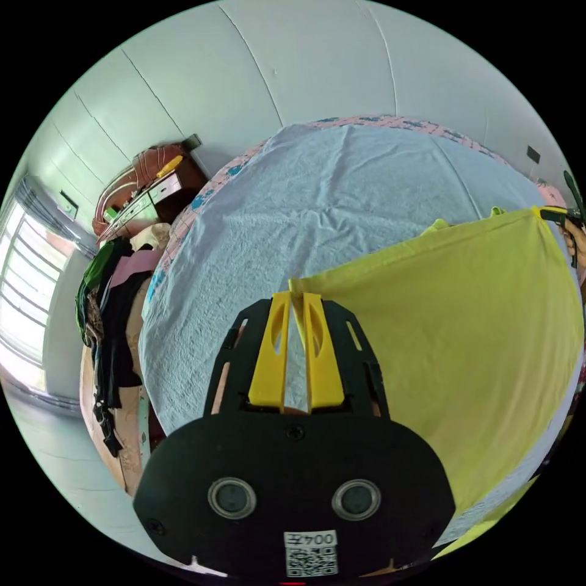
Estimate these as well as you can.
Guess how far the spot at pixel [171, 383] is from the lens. ~240 mm.
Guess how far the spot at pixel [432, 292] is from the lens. ~188 mm.
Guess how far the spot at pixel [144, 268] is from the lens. ~933 mm.
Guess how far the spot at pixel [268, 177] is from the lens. ~394 mm.
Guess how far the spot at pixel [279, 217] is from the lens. ~312 mm.
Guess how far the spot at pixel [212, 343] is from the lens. ~247 mm.
